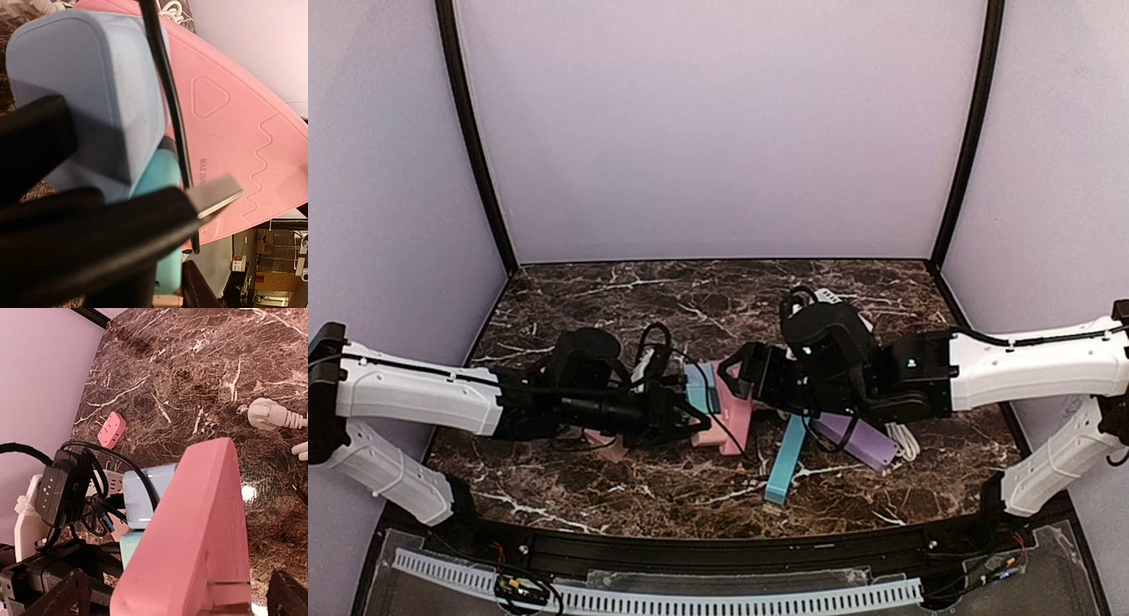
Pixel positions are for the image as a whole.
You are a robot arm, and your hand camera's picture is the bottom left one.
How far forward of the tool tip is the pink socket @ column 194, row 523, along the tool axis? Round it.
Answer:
2 cm
